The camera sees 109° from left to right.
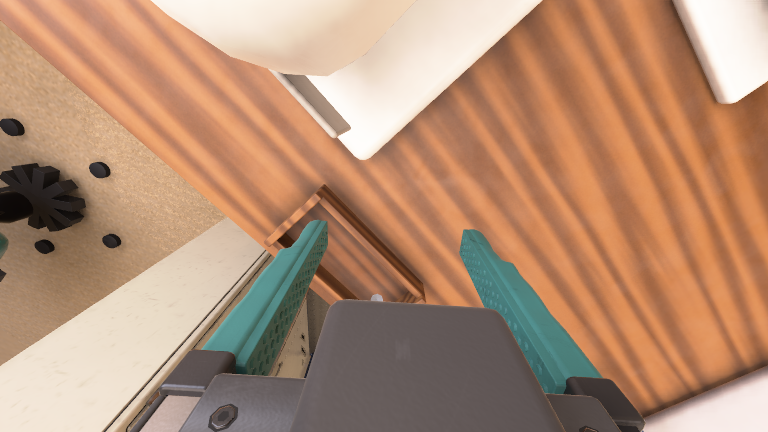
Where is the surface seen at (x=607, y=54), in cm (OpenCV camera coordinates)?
(27.5, -19.9, 33.8)

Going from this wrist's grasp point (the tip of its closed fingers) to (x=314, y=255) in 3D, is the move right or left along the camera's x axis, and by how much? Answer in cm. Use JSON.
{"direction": "left", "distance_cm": 4.1}

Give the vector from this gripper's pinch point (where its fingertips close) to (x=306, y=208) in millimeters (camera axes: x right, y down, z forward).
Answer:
(-110, -23, 199)

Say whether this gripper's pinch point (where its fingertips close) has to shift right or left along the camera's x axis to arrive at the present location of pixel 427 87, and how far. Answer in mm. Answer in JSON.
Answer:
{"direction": "right", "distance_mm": 45}

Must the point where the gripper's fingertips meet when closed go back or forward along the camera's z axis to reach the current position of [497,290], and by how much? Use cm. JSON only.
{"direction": "back", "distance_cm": 5.7}

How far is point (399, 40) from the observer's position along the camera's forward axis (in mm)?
309

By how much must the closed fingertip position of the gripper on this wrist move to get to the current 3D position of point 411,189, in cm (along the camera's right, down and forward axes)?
(3.4, -5.2, 23.9)

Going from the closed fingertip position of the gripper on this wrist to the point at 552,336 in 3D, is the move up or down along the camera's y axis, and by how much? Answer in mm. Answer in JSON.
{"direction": "down", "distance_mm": 25}

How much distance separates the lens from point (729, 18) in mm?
304

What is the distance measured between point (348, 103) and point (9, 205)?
160.1 centimetres

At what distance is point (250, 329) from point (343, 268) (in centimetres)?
36.9

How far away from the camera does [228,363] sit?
0.228 feet

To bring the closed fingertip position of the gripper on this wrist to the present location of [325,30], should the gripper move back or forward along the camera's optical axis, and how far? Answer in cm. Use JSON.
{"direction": "back", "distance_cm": 6.6}

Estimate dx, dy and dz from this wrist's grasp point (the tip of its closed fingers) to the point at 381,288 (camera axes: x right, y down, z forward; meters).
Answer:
(-0.011, 0.108, 0.290)

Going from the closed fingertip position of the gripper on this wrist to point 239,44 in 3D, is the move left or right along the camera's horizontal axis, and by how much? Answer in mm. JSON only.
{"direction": "left", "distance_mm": 58}

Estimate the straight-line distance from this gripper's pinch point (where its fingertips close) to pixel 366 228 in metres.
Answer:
0.256

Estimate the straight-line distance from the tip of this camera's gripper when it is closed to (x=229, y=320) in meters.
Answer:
0.101

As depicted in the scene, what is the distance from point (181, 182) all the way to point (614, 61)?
1.475 metres

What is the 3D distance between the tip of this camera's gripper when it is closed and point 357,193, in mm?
252

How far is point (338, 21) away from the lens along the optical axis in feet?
0.329
